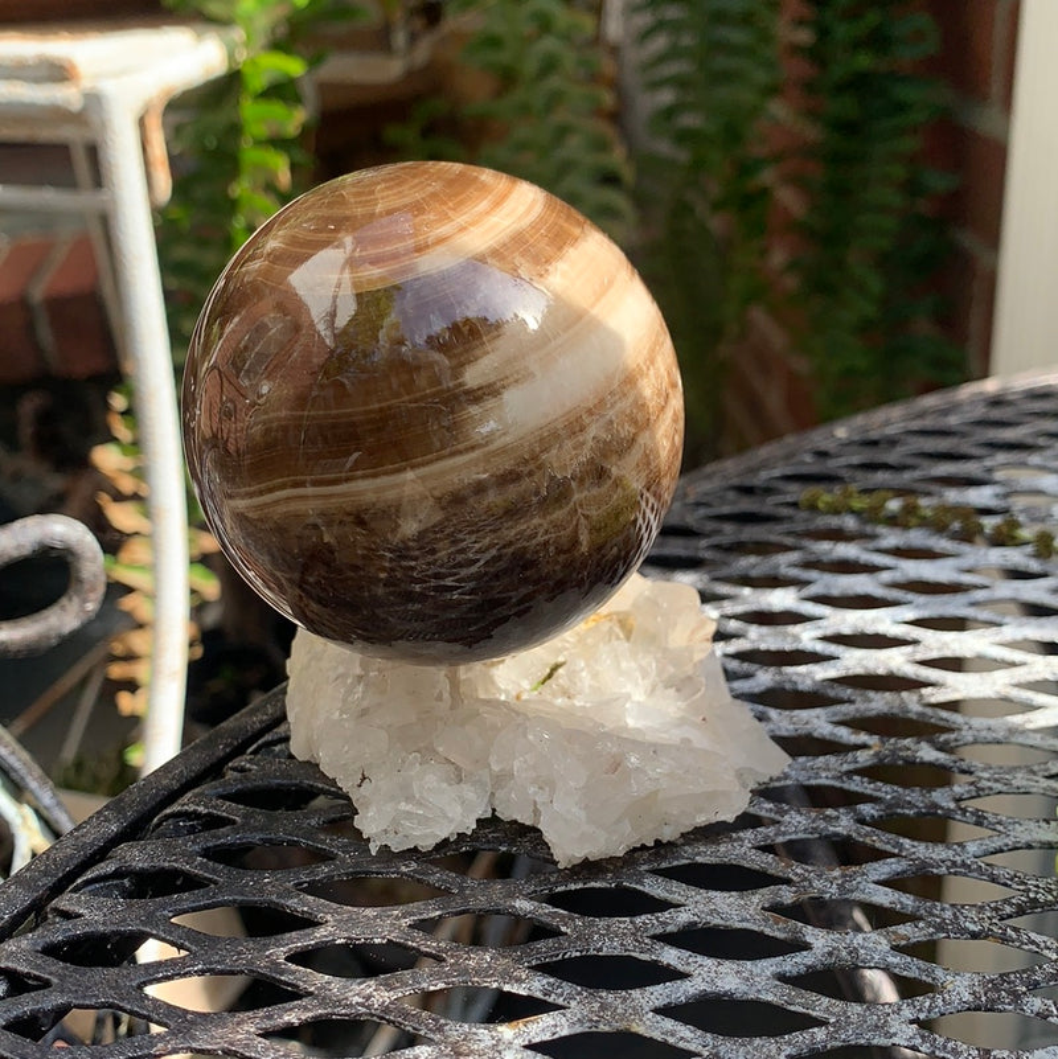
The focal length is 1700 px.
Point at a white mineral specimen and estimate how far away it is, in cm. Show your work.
Location: (541, 734)
Edge pixels: (291, 742), (759, 726)
Size in the image = √((759 − 291)² + (742 − 726)²) = 468 px
Actual size ≈ 8.4 cm
Distance = focal length × actual size ÷ size in the image = 1700 × 8.4 ÷ 468 = 30.5 cm
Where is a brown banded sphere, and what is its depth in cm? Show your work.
Location: (434, 413)
Edge pixels: (259, 230), (609, 595)
Size in the image = √((609 − 259)² + (595 − 230)²) = 506 px
Actual size ≈ 8.3 cm
Distance = focal length × actual size ÷ size in the image = 1700 × 8.3 ÷ 506 = 27.9 cm
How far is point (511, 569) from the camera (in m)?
0.283
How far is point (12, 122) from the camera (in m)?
0.424
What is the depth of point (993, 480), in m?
0.381
